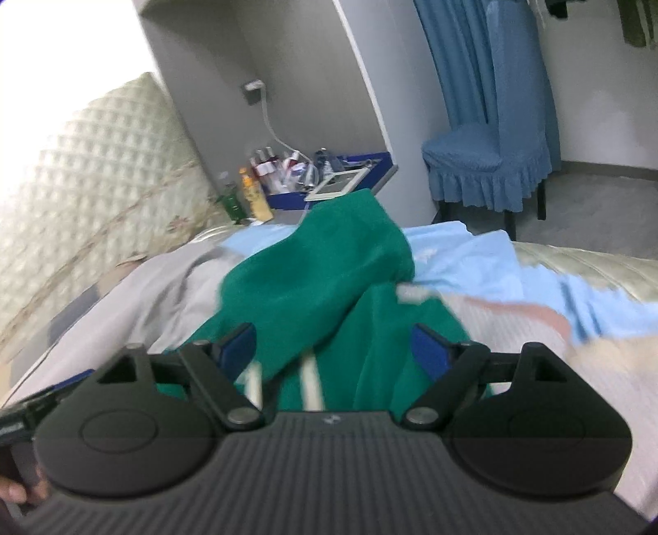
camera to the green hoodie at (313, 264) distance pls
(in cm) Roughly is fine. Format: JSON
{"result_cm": 31}
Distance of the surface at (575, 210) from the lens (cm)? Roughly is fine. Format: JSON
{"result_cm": 111}
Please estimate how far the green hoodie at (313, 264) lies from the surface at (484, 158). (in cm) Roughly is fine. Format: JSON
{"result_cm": 93}
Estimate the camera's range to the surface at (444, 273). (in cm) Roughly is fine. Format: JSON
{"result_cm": 35}
